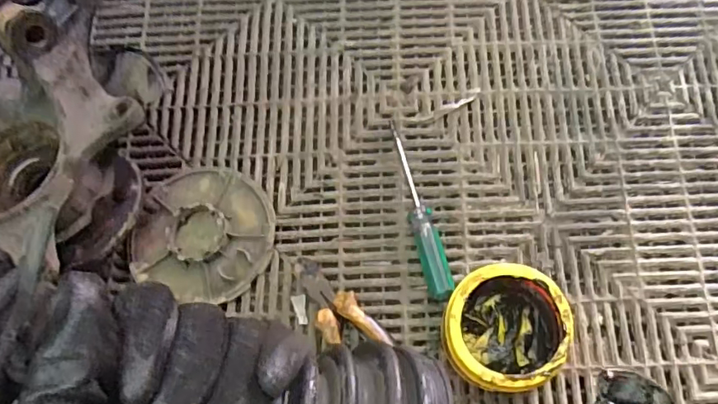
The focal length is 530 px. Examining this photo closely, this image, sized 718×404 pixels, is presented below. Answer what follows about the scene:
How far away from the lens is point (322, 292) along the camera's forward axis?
1.601 feet

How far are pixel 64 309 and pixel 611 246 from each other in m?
0.46

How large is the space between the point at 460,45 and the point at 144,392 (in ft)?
1.55

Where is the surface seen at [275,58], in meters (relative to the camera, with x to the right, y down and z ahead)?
(-0.088, -0.155, 0.591)

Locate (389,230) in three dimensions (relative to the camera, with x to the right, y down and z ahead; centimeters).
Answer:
(3.2, 2.8, 52.1)

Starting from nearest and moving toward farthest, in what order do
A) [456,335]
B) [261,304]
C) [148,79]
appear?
1. [456,335]
2. [148,79]
3. [261,304]

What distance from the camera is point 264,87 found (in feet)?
1.92

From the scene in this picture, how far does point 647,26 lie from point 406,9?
0.27m

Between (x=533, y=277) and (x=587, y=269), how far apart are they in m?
0.10

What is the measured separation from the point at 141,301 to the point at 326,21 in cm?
44.0

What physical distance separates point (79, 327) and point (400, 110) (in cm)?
40.6

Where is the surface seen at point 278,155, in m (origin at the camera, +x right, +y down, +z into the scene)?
(-0.080, -0.047, 0.557)

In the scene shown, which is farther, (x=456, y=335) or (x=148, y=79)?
(x=148, y=79)

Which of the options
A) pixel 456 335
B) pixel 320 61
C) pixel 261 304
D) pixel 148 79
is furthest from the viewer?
pixel 320 61

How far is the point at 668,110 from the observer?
0.52 metres

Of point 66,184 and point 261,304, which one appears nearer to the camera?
point 66,184

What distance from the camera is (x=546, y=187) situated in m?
0.52

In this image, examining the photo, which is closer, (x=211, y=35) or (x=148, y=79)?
(x=148, y=79)

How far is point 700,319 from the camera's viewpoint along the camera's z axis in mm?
458

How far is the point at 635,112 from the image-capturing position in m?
0.53

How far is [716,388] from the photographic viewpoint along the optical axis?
43.6cm

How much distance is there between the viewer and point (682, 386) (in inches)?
17.40

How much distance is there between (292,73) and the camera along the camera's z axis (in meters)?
0.58
